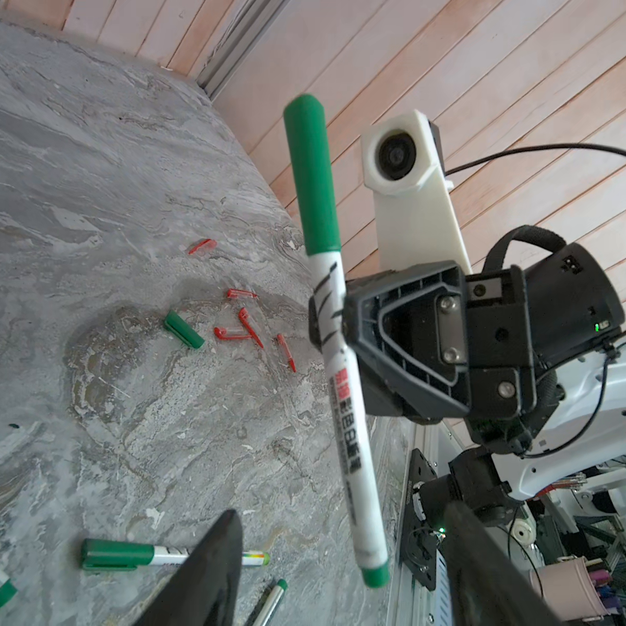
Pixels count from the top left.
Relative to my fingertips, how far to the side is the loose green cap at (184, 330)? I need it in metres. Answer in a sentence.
The lateral move that lines the hand up with the loose green cap at (184, 330) is 0.150 metres left.
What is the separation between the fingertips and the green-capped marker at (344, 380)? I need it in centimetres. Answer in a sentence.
The green-capped marker at (344, 380) is located 3.9 centimetres from the end effector's fingertips.
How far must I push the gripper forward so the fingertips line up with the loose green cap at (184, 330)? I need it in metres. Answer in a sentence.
The fingertips would draw even with the loose green cap at (184, 330) after a forward move of 0.229 metres.
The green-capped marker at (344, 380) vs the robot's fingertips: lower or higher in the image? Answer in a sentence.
In the image, the green-capped marker at (344, 380) appears higher than the robot's fingertips.
